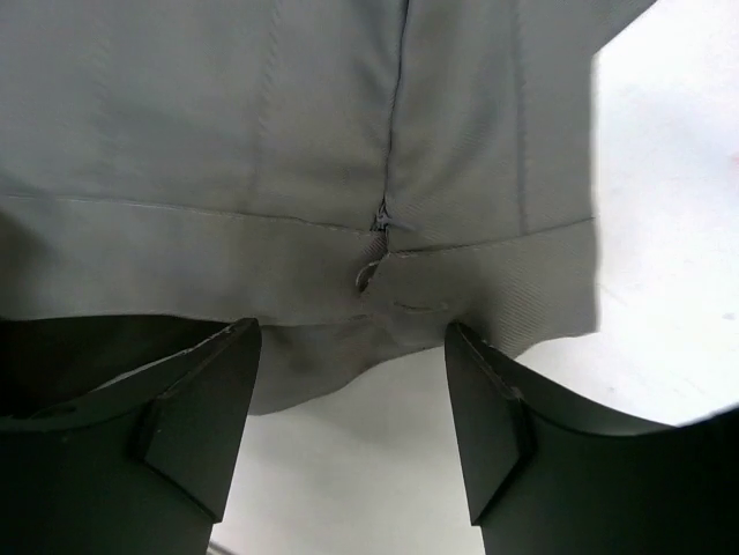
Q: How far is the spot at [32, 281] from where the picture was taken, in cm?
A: Somewhere near 16.1 cm.
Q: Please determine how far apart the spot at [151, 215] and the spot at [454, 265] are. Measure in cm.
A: Straight line: 10.4 cm.
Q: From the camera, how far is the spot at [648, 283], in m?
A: Roughly 0.160 m from the viewpoint.
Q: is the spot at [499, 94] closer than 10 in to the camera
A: yes
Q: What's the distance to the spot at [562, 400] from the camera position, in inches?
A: I'd say 3.3 in.
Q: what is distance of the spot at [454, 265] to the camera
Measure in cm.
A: Approximately 14.7 cm.
